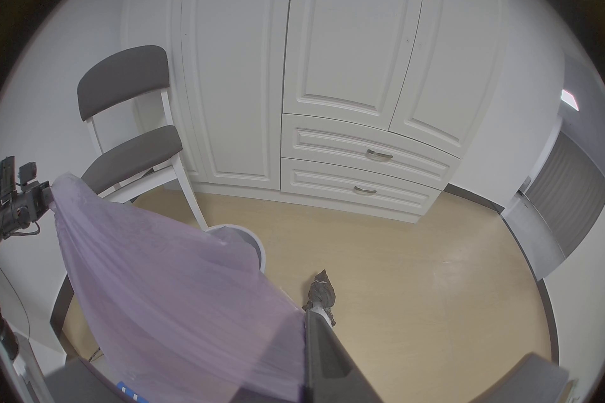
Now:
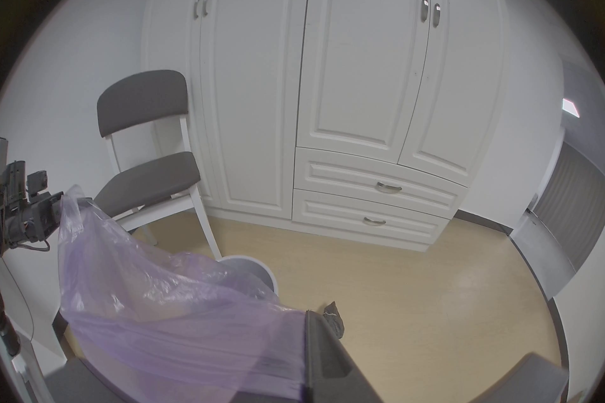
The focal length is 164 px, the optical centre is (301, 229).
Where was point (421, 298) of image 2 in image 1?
[411, 268]
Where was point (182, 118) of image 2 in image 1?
[163, 92]
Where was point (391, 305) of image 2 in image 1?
[382, 274]
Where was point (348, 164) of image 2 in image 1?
[337, 131]
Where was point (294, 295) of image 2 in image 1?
[284, 265]
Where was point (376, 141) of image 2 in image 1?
[366, 107]
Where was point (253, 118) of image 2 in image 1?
[236, 85]
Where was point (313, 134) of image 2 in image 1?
[300, 100]
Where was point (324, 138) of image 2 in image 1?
[312, 103]
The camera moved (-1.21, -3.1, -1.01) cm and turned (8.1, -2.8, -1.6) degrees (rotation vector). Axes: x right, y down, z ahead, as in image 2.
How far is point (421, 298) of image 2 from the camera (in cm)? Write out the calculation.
Same point in image 1: (411, 268)
Lens distortion: too large to triangulate
Depth by eye: about 61.6 cm
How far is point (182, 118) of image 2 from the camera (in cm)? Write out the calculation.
Same point in image 1: (163, 92)
Lens distortion: too large to triangulate
Depth by eye: about 50.1 cm
